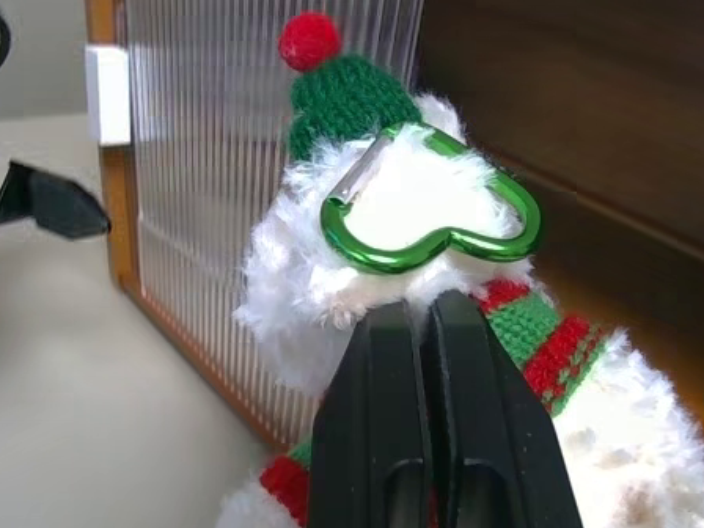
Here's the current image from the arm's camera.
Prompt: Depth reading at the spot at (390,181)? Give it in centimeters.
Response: Roughly 11.5 centimetres.

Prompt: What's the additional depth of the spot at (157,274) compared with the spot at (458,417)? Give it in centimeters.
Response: Around 33.6 centimetres deeper.

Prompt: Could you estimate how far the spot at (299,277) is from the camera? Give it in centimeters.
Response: It's roughly 11.5 centimetres from the lens.

